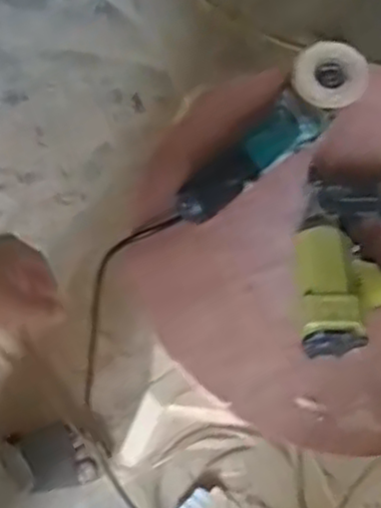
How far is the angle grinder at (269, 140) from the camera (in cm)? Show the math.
Endpoints: (182, 218), (356, 49)
True size ≈ 31.0 cm
Size in the image = √((356 - 182)² + (218 - 49)²) = 243 px
Focal length ≈ 740 px
Distance from the camera = focal length × true size / size in the image = 740 × 31.0 / 243 = 94.4 cm
